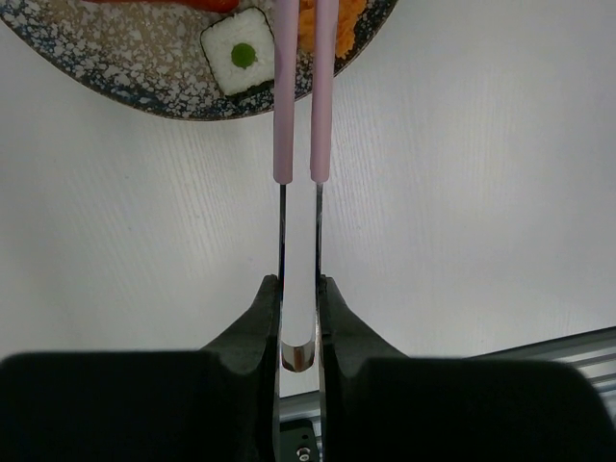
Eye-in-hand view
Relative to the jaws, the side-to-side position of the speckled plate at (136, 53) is 10.7 centimetres left.
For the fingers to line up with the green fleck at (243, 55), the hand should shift 3.8 centimetres left.
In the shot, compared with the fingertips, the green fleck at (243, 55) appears higher.
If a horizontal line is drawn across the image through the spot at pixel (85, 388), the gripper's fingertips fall above it.
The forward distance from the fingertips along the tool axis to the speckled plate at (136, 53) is 15.2 centimetres.
